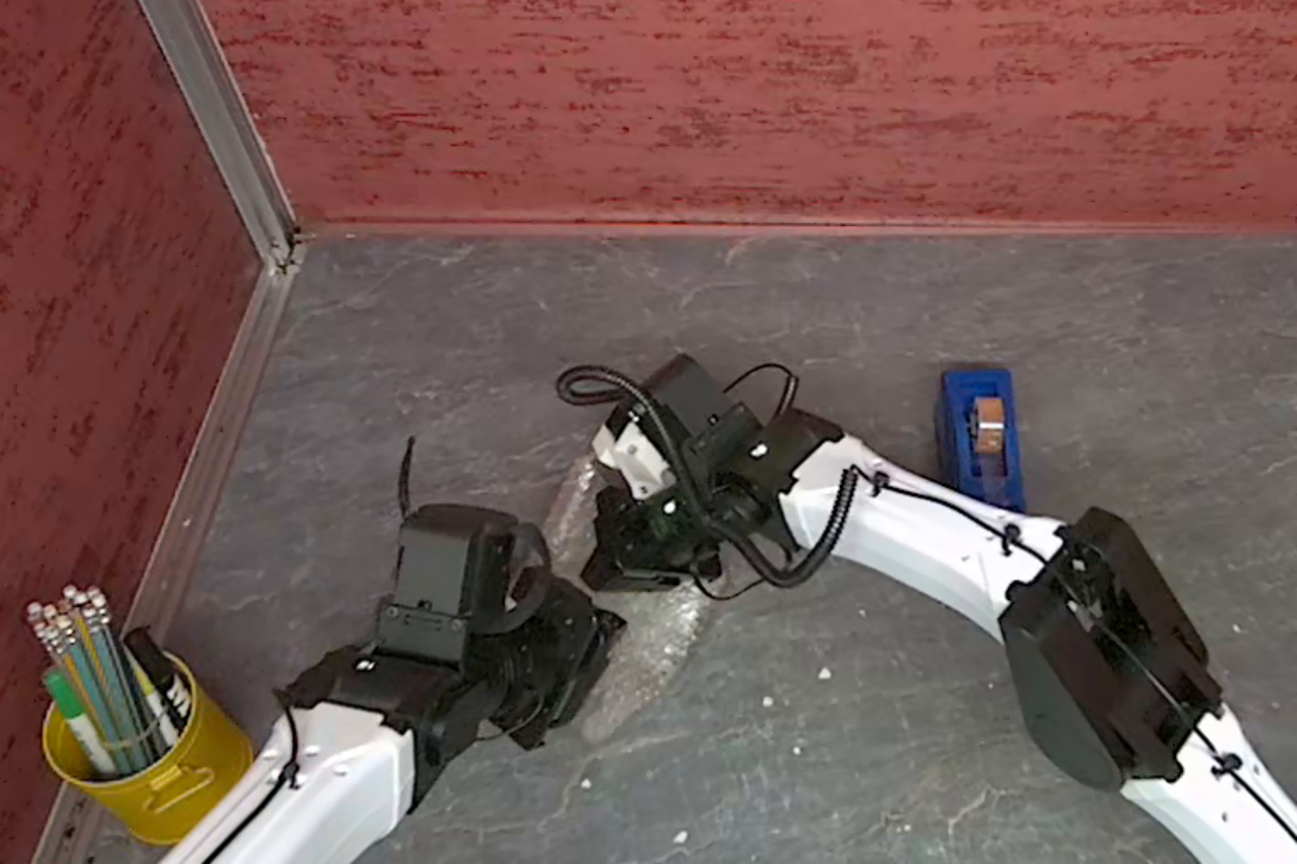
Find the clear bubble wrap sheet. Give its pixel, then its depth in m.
(655, 626), 0.936 m
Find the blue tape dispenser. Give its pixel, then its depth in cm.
(983, 441), 100.4 cm
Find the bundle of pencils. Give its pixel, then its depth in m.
(126, 706), 0.804 m
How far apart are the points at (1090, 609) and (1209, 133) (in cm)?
62.8
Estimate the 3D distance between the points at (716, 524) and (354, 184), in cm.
66.5
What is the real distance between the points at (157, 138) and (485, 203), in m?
0.301
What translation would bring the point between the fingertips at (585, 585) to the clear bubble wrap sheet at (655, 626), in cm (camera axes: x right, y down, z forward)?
5.9, 2.5, -3.2
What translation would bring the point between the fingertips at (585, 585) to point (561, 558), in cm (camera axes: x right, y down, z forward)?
-1.9, -2.2, -0.1
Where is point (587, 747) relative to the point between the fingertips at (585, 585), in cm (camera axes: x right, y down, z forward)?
1.7, 10.0, -8.4
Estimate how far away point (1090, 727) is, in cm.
62.9
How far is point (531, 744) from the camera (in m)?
0.782
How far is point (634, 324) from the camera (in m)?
1.167
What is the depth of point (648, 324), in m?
1.166
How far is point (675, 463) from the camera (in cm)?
82.3
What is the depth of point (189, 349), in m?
1.113
